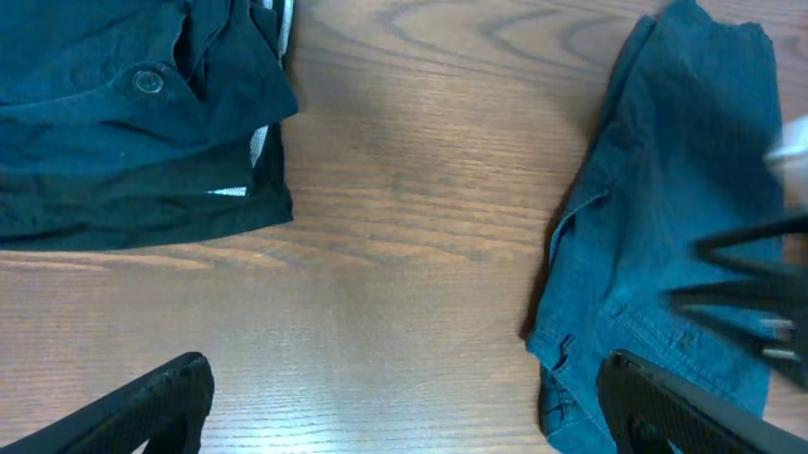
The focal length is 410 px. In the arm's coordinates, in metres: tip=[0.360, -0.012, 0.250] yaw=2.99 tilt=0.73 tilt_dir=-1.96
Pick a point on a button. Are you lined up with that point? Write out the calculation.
Button: pixel (149, 82)
Spot straight below the gripper: (339, 343)
Offset right in the image ≈ -0.134 m
Offset up in the image ≈ 0.162 m
Image right, in the arm's axes = (cos(yaw), sin(yaw)) = (cos(2.99), sin(2.99)) = (-0.989, 0.151)
Image up, in the arm's axes = (-sin(yaw), cos(yaw)) = (-0.151, -0.989)
Move = offset right · image right + offset up · image up = -0.134 · (-0.989, 0.151) + 0.162 · (-0.151, -0.989) = (0.108, -0.180) m
Target = tip + move = (0.360, -0.012) + (0.108, -0.180) = (0.468, -0.192) m
Length of the move = √(0.108² + (-0.180)²) = 0.210 m
Lined up (within 0.02 m)? 0.210 ≥ 0.02, so no
